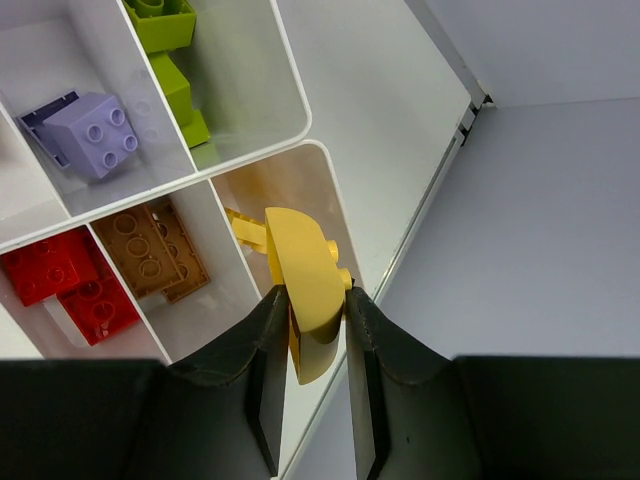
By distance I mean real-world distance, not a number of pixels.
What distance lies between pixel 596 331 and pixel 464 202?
0.182 metres

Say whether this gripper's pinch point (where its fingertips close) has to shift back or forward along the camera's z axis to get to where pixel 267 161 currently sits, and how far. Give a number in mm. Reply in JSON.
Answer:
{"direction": "forward", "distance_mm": 66}

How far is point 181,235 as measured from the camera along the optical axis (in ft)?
0.857

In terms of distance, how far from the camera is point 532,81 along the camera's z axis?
0.403 metres

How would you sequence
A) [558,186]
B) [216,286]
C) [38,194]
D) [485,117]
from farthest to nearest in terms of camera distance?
[485,117] → [558,186] → [216,286] → [38,194]

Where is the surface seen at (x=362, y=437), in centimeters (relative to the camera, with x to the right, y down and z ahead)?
(1.0, 4.4, 8.6)

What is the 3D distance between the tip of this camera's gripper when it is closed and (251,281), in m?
0.049

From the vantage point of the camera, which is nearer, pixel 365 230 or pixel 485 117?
pixel 365 230

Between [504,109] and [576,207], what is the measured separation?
16.2 cm

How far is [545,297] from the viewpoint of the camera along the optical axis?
1.088 feet

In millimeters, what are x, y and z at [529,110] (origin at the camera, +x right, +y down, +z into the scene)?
(234, -141, 430)

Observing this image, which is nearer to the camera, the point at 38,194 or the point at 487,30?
the point at 38,194

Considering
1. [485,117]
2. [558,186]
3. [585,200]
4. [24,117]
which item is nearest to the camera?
[24,117]

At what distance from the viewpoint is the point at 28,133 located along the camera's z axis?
7.75 inches

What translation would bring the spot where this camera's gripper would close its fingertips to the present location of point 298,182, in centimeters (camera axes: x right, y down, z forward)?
(-0.9, -4.9, 5.0)

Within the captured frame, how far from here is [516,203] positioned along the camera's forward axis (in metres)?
0.389

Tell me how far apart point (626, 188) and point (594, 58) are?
0.389 feet

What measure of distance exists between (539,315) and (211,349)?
324mm

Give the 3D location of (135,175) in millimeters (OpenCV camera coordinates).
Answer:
(-96, -33, 208)

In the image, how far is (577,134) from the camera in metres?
0.378

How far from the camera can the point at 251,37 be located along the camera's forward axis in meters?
0.164

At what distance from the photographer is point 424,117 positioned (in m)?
0.389

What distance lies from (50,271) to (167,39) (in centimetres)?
13.0

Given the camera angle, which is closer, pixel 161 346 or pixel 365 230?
pixel 161 346

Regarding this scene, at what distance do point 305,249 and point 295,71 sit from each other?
7.1 centimetres

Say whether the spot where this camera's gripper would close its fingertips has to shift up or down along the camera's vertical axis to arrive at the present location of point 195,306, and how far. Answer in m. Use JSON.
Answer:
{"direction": "down", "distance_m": 0.024}

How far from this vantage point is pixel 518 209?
15.16 inches
